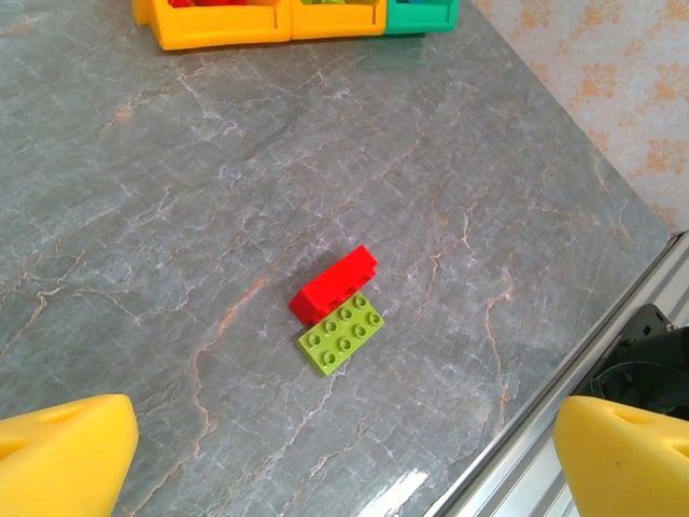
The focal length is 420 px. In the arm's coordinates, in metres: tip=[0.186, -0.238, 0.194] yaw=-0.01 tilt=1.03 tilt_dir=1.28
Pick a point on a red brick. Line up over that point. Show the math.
Red brick: at (334, 285)
Spot straight below the gripper: (214, 465)
Error right in the picture ≈ 0.061 m
Error up in the picture ≈ 0.112 m
Picture right, in the arm's axes = (cos(yaw), sin(yaw)) = (cos(-0.01), sin(-0.01)) = (1.000, -0.010)
Picture up, in the arm's axes = (-sin(yaw), cos(yaw)) = (0.010, 1.000)
Move = error right × picture right + error up × picture up = 0.061 × (1.000, -0.010) + 0.112 × (0.010, 1.000) = (0.062, 0.111) m
Target = tip + move = (0.186, -0.238) + (0.062, 0.111) = (0.248, -0.127) m
Distance to move = √(0.062² + 0.111²) = 0.127 m
Lined up to begin with (within 0.02 m)? 0.127 ≥ 0.02, so no
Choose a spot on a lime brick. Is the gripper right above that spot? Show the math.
Lime brick: at (341, 334)
Spot straight below the gripper: (214, 465)
Error right in the picture ≈ 0.075 m
Error up in the picture ≈ 0.086 m
Picture right, in the arm's axes = (cos(yaw), sin(yaw)) = (cos(-0.01), sin(-0.01)) = (1.000, -0.010)
Picture up, in the arm's axes = (-sin(yaw), cos(yaw)) = (0.010, 1.000)
Move = error right × picture right + error up × picture up = 0.075 × (1.000, -0.010) + 0.086 × (0.010, 1.000) = (0.076, 0.085) m
Target = tip + move = (0.186, -0.238) + (0.076, 0.085) = (0.262, -0.153) m
Distance to move = √(0.076² + 0.085²) = 0.114 m
Lined up (within 0.02 m)? 0.114 ≥ 0.02, so no
